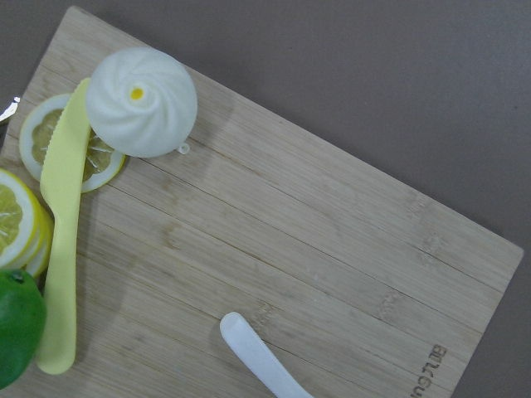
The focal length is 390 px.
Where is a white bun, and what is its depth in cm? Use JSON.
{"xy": [143, 101], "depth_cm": 19.0}
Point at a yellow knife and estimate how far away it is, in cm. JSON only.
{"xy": [62, 249], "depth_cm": 21.7}
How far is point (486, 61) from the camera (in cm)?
26.2
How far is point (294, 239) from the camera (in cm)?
24.2
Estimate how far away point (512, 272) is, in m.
0.259
